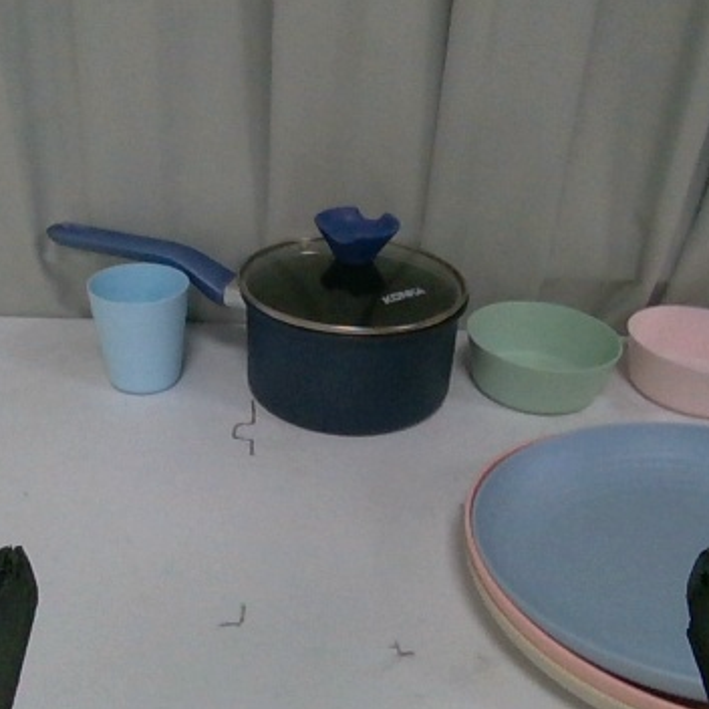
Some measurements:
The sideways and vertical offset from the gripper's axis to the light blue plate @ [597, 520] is 19 cm to the right and 25 cm down.
